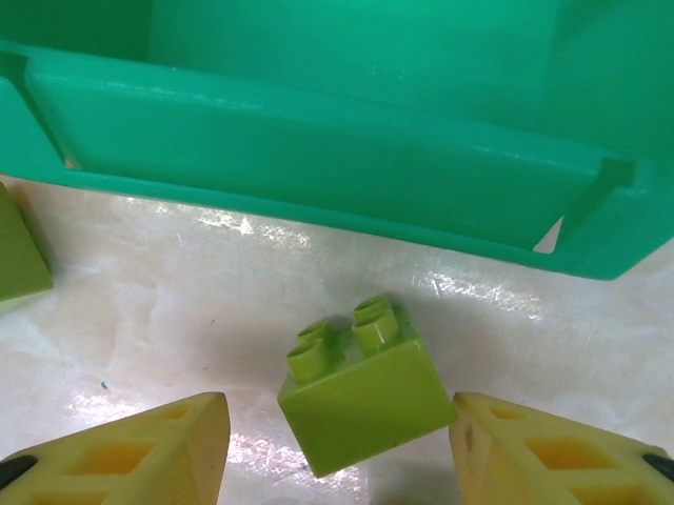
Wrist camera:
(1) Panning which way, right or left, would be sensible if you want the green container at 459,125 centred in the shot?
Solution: right
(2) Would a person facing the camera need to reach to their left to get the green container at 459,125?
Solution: yes
